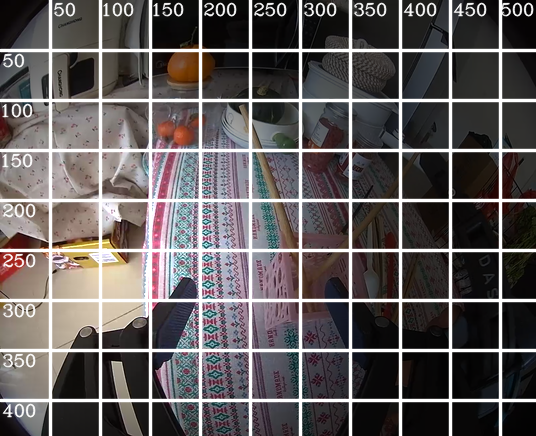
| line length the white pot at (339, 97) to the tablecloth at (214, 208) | 32.4 centimeters |
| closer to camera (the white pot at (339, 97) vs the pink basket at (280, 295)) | the pink basket |
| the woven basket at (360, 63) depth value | 25.4 centimeters |
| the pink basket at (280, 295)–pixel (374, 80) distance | 40.9 centimeters |
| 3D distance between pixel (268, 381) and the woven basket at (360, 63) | 50.3 centimeters |
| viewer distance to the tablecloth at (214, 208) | 29.7 centimeters |
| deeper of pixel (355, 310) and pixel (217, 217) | pixel (217, 217) |
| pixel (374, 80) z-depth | 27.7 centimeters |
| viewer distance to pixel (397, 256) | 32.9 centimeters |
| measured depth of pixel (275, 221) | 31.0 centimeters |
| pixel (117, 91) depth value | 29.6 centimeters |
